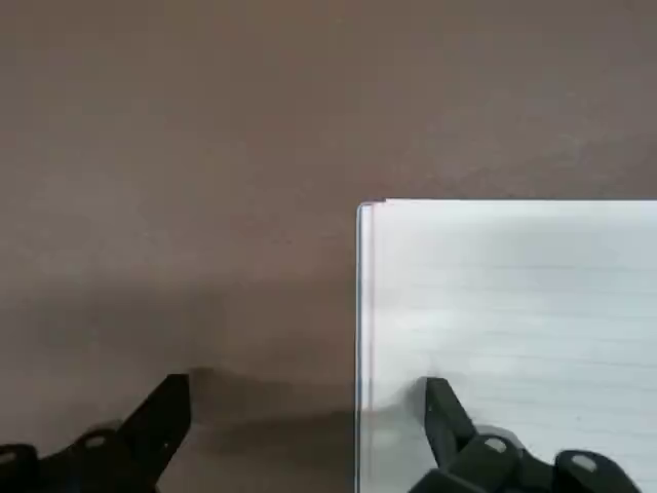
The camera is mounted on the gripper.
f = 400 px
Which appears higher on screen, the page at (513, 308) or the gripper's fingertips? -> the page at (513, 308)
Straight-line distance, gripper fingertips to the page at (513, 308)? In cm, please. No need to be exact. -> around 8 centimetres
